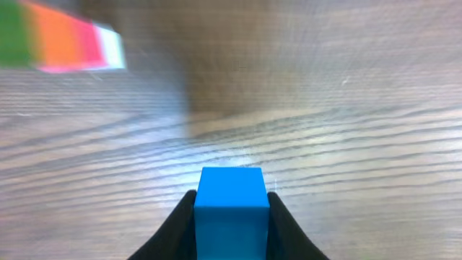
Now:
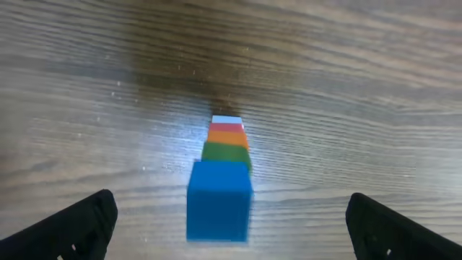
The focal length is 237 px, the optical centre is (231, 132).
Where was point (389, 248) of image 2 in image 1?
on the gripper
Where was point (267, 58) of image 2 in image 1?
out of view
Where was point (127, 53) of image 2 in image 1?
out of view
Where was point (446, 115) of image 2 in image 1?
out of view
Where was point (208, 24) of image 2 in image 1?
out of view
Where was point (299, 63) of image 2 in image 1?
out of view
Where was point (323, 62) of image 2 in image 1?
out of view
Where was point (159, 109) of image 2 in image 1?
out of view
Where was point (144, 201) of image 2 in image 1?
out of view
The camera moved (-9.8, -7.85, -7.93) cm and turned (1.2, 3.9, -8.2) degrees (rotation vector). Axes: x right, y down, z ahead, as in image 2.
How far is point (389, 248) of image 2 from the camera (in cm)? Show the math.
Match in image 1: it moves with the camera, so can't triangulate
Depth by eye ≈ 7.2 cm
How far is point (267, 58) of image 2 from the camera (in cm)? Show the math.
Match in image 1: out of view, so can't triangulate
Depth by eye ≈ 20.2 cm
